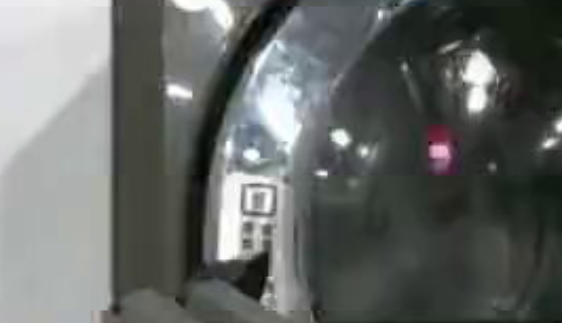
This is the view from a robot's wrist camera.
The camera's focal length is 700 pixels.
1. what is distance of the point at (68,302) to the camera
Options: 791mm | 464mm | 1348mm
1348mm
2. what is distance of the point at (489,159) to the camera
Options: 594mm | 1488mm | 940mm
594mm
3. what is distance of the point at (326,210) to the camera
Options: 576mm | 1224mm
576mm
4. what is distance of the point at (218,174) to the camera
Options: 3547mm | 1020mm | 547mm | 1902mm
547mm
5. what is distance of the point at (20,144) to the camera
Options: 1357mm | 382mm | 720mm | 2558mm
1357mm
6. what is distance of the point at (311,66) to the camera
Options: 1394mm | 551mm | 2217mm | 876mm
551mm
